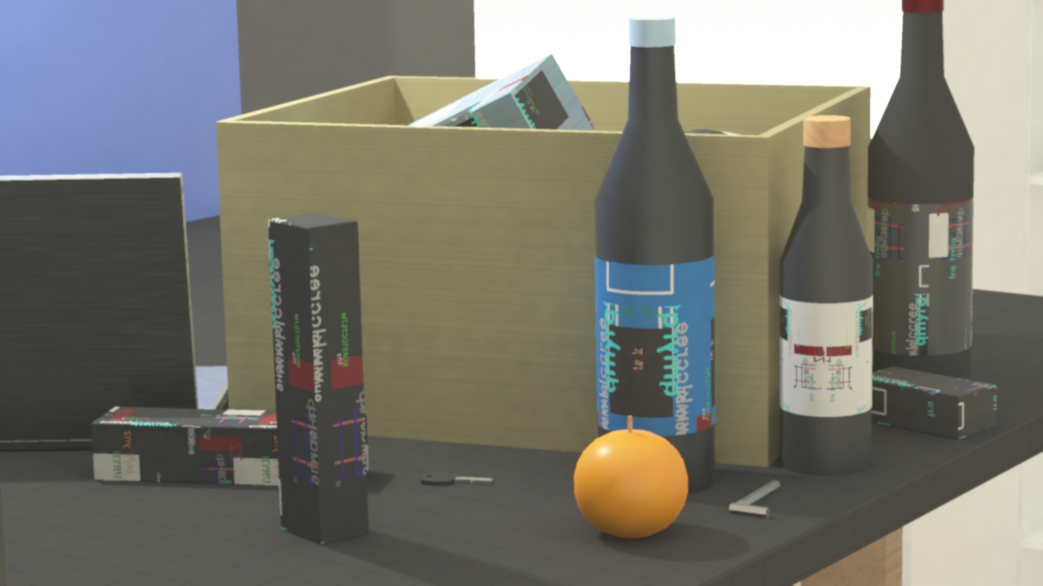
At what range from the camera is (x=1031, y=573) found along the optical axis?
3.399 m

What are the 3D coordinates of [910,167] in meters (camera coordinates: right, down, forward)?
(0.276, -0.089, 1.707)

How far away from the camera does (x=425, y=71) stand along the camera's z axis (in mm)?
3566

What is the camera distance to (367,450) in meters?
1.659

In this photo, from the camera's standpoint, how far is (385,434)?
1.693 meters

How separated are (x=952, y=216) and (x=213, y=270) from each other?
2.840 feet

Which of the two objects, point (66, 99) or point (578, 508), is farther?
point (66, 99)

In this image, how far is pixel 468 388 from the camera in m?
1.663

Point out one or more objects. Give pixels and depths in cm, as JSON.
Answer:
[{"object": "key", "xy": [450, 479], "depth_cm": 157.0}]

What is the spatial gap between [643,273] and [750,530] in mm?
175

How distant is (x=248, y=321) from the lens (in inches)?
67.54

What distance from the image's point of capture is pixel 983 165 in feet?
10.430

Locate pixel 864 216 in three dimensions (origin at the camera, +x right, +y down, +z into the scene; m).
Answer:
(0.260, -0.058, 1.827)

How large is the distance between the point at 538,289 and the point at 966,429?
0.312 meters

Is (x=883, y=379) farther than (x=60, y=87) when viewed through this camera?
No

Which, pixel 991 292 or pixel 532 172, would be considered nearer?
pixel 532 172

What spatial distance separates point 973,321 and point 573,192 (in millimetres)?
553

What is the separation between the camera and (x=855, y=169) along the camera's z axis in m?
1.794
